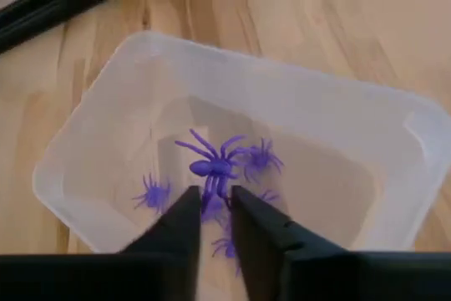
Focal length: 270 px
Query: How much does the wrist need to advance for the fingertips to be even with the purple spider-like Halloween decoration located at (x=259, y=157) in cm?
Result: 7.6cm.
Query: I want to touch the purple spider located at (x=155, y=197). How should I move, in my own frame in cm?
Result: 3.9cm left; 5.0cm down; 8.3cm forward.
Query: Is the gripper's aim off the purple spider-like Halloween decoration located at (x=259, y=157) by no more than 5cm?
Result: Yes.
